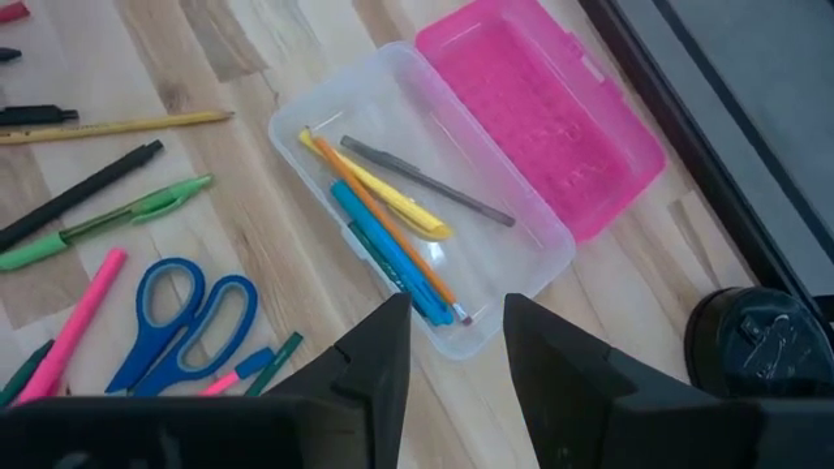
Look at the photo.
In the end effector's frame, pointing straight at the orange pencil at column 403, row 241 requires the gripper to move down.
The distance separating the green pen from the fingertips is 277 mm.
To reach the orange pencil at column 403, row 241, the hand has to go left.
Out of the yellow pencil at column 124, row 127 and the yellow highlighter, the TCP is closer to the yellow highlighter.
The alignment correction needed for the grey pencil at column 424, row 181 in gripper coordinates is 6 mm to the left and 21 mm down.
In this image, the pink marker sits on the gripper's left.
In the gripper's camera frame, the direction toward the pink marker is down.
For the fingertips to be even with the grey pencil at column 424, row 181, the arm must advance 236 mm.
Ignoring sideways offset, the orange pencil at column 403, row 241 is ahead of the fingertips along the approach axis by 198 mm.
